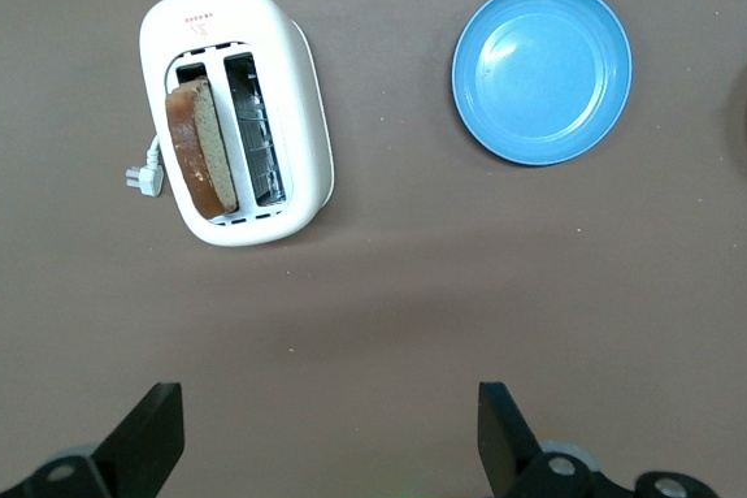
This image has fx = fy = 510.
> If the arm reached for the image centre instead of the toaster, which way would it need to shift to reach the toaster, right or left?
Left.
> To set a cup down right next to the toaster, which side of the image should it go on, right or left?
Left.
